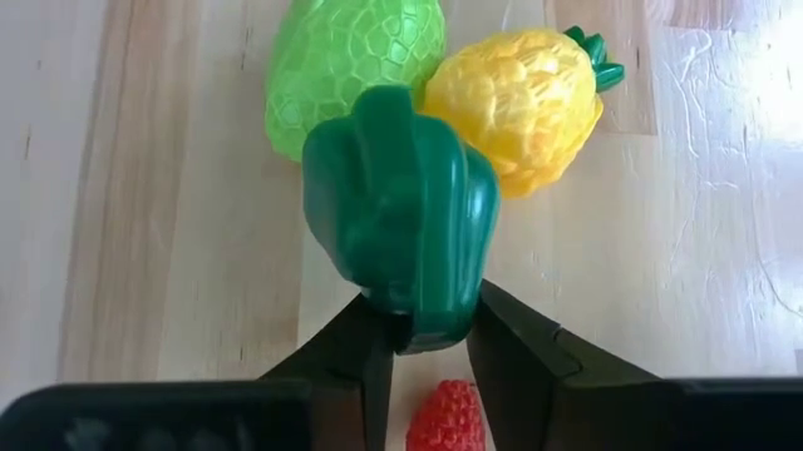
**With image rows numbered from the top starting at zero, is the row number of the yellow pineapple larger than that of the dark green pepper at column 399, row 187?**
No.

**By the rule that equal-sized things look smaller with distance, which of two equal-sized objects at these positions would seem smallest, the yellow pineapple or the dark green pepper at column 399, row 187?**
The yellow pineapple.

**Suppose the yellow pineapple and the dark green pepper at column 399, row 187 traded spots. Would the yellow pineapple then be farther from the camera than the dark green pepper at column 399, row 187?**
No.

